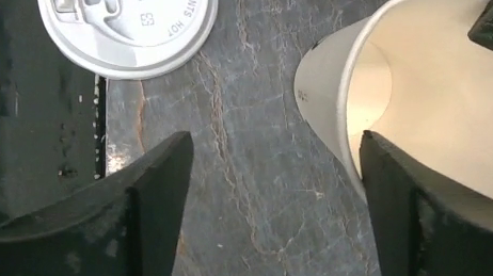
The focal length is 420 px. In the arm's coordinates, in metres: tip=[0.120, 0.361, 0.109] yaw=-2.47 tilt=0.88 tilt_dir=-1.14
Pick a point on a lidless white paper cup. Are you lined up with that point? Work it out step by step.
Lidless white paper cup: pixel (443, 96)
Spot straight below the gripper: (229, 118)
Offset right in the picture ≈ 0.091 m
Offset up in the picture ≈ 0.015 m
Picture right, in the arm's axes = (cos(yaw), sin(yaw)) = (cos(-2.47), sin(-2.47)) = (-0.783, -0.622)
Picture up, in the arm's axes = (-sin(yaw), cos(yaw)) = (0.622, -0.783)
Move = offset right * picture right + offset up * picture up = 0.091 * (-0.783, -0.622) + 0.015 * (0.622, -0.783) = (-0.062, -0.068) m
Target = tip + move = (0.120, 0.361) + (-0.062, -0.068) = (0.058, 0.293) m
Distance to move = sqrt((-0.062)^2 + (-0.068)^2) = 0.092 m
Lined up (within 0.02 m)? 0.092 >= 0.02, so no
